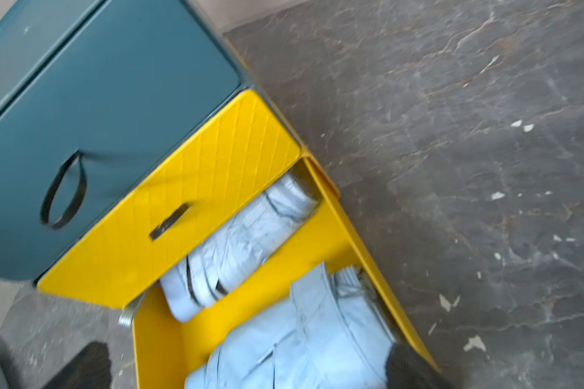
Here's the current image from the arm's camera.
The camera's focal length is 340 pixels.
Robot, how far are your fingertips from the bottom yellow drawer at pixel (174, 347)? 22.9 centimetres
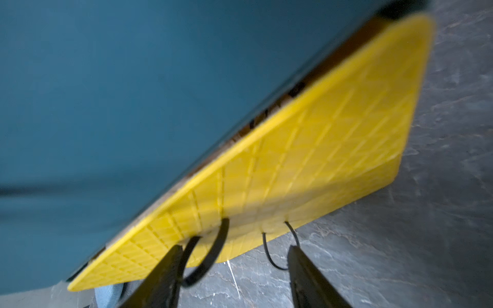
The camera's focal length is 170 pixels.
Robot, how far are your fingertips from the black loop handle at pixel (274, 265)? 9.1 centimetres
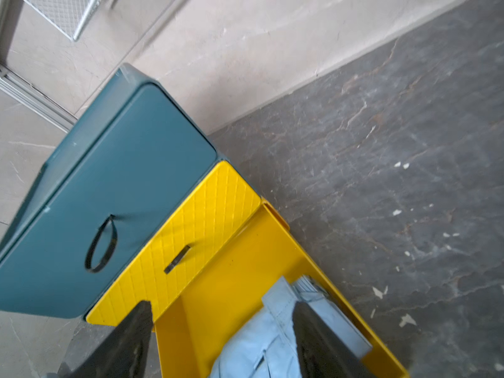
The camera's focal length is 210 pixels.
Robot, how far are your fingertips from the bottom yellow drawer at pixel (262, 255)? 18.7 centimetres
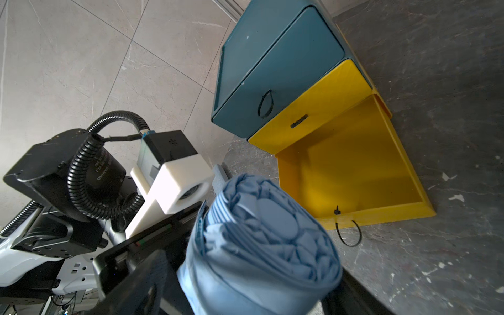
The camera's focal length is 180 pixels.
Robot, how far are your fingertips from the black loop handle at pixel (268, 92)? 19.8 centimetres
